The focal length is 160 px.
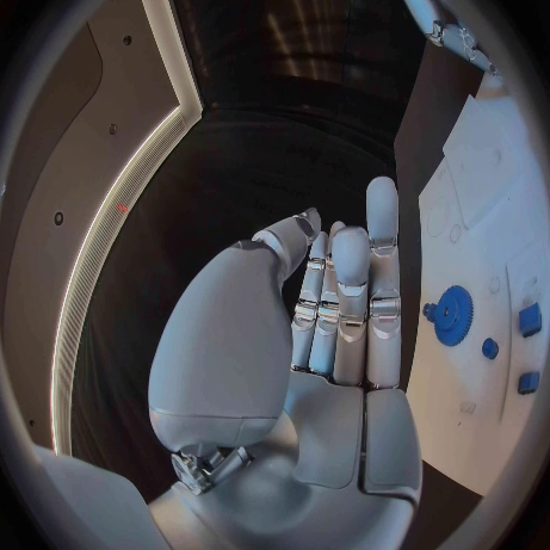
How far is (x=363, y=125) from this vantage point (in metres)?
0.80

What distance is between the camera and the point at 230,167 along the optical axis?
0.83 metres

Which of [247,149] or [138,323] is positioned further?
[247,149]

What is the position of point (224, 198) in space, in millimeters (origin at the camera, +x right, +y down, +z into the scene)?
(-256, -312, 775)

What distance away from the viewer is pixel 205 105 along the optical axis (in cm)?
107.6

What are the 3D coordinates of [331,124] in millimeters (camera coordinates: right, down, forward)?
(358, -777, 842)

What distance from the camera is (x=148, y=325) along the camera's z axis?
2.113 feet

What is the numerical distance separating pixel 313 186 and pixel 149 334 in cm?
97.8

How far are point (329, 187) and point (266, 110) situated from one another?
0.76 m

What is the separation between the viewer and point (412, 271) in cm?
26.7

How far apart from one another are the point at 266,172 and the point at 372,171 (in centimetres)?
57.4

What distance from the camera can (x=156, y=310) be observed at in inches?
25.96

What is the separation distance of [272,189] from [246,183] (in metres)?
0.15

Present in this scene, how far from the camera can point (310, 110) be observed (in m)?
0.87

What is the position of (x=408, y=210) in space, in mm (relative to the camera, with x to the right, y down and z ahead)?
(348, -136, 326)

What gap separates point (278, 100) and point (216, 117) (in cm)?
52.6

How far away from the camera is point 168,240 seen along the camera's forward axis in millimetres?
754

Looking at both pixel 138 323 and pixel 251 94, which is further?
pixel 251 94

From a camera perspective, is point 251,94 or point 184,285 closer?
point 184,285

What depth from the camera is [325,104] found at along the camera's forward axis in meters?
0.81

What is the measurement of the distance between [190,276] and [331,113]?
1.15 metres
